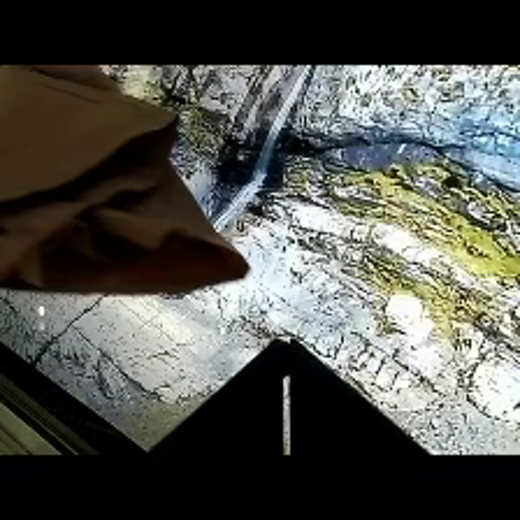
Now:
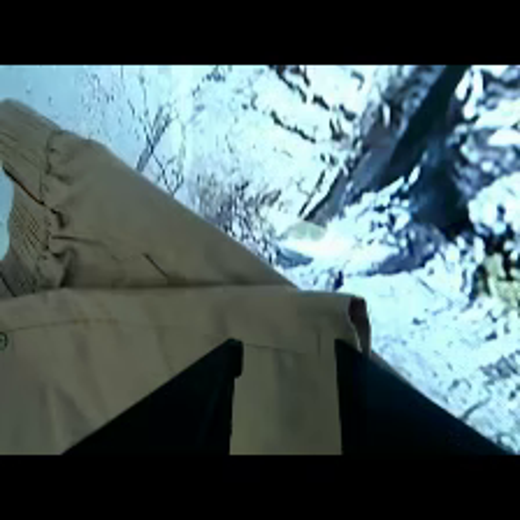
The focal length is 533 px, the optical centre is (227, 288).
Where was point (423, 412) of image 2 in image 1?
on the gripper
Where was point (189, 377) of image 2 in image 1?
on the gripper
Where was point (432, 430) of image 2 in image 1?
on the gripper
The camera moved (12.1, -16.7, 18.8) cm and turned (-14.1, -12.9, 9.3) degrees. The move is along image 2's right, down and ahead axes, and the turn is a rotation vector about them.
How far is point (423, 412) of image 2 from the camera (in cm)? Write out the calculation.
In image 1: it moves with the camera, so can't triangulate
Depth: about 11.4 cm
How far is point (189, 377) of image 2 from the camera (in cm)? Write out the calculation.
In image 1: it moves with the camera, so can't triangulate
Depth: about 13.4 cm
